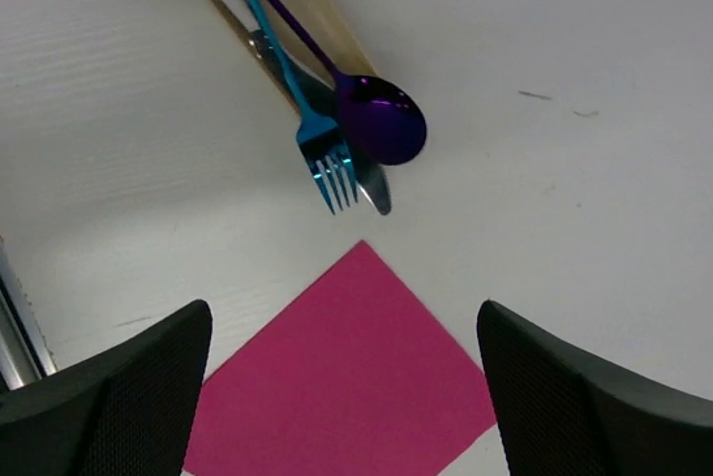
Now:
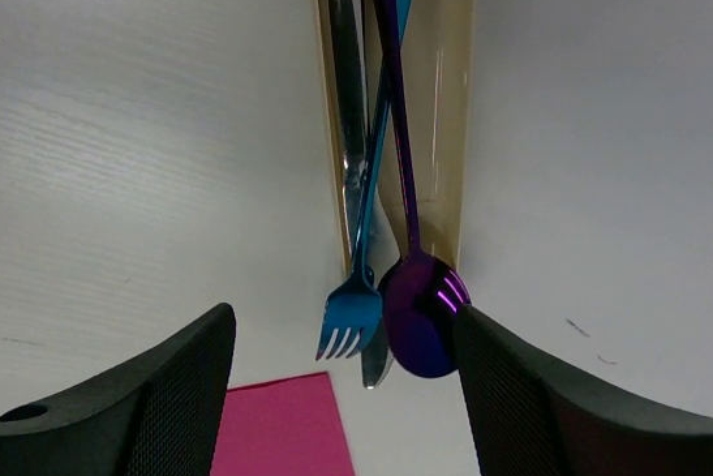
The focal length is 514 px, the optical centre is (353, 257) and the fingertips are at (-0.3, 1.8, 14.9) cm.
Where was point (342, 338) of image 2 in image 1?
[331, 174]
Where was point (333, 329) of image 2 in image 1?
[317, 168]
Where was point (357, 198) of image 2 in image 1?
[272, 57]
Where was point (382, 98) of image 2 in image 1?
out of view
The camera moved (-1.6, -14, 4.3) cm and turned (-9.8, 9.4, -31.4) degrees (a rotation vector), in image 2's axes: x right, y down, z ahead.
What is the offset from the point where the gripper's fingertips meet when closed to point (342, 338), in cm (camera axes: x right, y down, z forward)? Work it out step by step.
In image 1: (331, 174)
Lens distortion: small
Without the rotation = (331, 174) rotated by (9.8, -9.4, 31.4) degrees = (321, 60)
Parallax in y = 60 − 338 = -278 px
Pixels from centre = 60 − 257 = -197 px
Depth = (focal length × move down − pixels from centre × move ahead) / parallax = (514 × (-14) − (-197) × 4.3) / (-278) = (-7196 − (-847.1)) / (-278) = -6348.9 / (-278) = 22.8 cm
Right of the camera = (x − centre x) × depth / focal length = (342 − 353) × 22.8 / 514 = -0.5 cm
Down from the camera = (y − centre y) × depth / focal length = (338 − 257) × 22.8 / 514 = 3.6 cm
Offset = (right, down, depth) − fingertips = (-0.5, 3.6, 22.8) − (-0.3, 1.8, 14.9) = (-0.2, 1.8, 7.9) cm
Between the fingers? no
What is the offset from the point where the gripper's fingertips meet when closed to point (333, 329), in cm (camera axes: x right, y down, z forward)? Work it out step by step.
In image 1: (317, 168)
Lens distortion: small
Without the rotation = (317, 168) rotated by (9.8, -9.4, 31.4) degrees = (311, 46)
Parallax in y = 46 − 329 = -283 px
Pixels from centre = 46 − 257 = -211 px
Depth = (focal length × move down − pixels from centre × move ahead) / parallax = (514 × (-14) − (-211) × 4.3) / (-283) = (-7196 − (-907.3)) / (-283) = -6288.7 / (-283) = 22.2 cm
Right of the camera = (x − centre x) × depth / focal length = (333 − 353) × 22.2 / 514 = -0.9 cm
Down from the camera = (y − centre y) × depth / focal length = (329 − 257) × 22.2 / 514 = 3.1 cm
Offset = (right, down, depth) − fingertips = (-0.9, 3.1, 22.2) − (-0.3, 1.8, 14.9) = (-0.6, 1.3, 7.3) cm
Between the fingers? no
